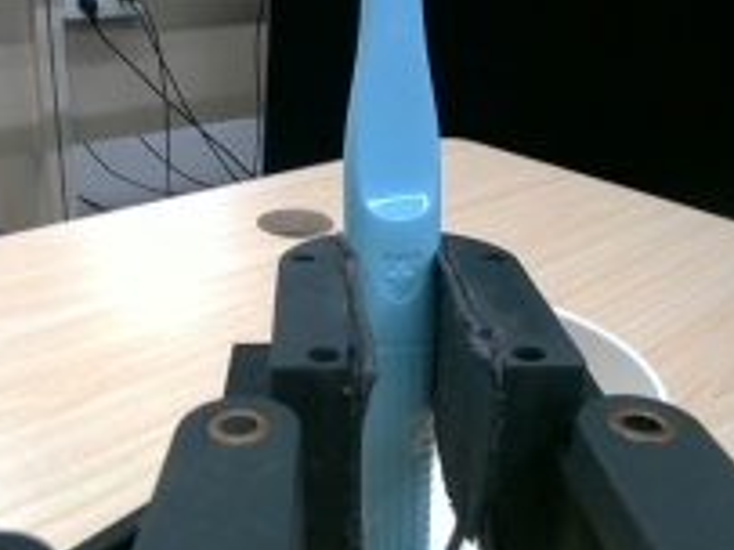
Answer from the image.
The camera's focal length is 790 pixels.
1. At what distance from the camera does the point at column 178, row 294 appear? Tell me briefly.
Maybe 393 mm.
2. Depth-wise, the light blue toothbrush @ column 395, row 121 or the white cup @ column 620, row 356: which comes first? Tell me briefly.
The light blue toothbrush, I think.
3. Quick check: how far is the white cup @ column 620, row 356 from the light blue toothbrush @ column 395, row 121? Tell me briefly.
Roughly 121 mm in a straight line.
4. Estimate how far from the lens the point at column 182, row 70 is. Tell me briefly.
I'd say 1620 mm.
5. Assess if the point at column 594, row 237 is at a larger distance from the camera than the point at column 189, row 153. Reply YES or NO.
NO
